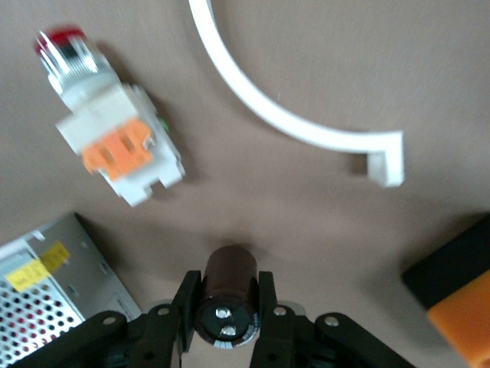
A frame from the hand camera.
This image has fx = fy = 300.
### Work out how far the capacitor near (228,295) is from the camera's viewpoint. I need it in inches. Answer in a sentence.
The distance from the camera to the capacitor near (228,295) is 5.1 in.

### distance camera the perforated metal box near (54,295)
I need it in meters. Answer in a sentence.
The camera sees the perforated metal box near (54,295) at a depth of 0.144 m.

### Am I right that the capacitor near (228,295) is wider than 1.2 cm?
yep

